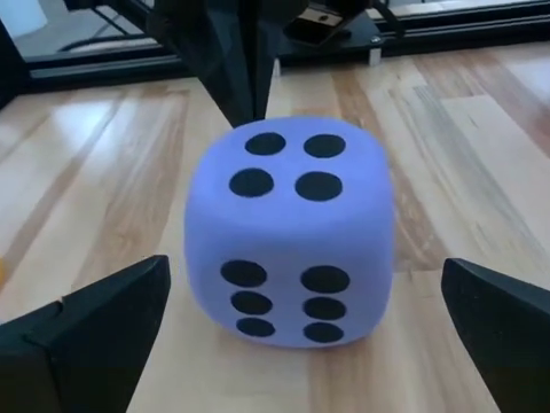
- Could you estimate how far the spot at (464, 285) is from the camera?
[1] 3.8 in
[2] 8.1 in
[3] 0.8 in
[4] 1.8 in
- [1]
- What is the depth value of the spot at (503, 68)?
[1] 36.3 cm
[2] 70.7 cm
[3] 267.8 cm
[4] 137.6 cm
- [1]
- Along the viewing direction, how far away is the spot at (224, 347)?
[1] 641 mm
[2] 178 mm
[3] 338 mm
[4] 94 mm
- [2]
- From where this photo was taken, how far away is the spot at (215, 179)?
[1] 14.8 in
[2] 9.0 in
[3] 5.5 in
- [3]
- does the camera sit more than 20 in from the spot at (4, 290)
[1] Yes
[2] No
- [2]
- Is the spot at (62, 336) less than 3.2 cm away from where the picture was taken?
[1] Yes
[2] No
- [2]
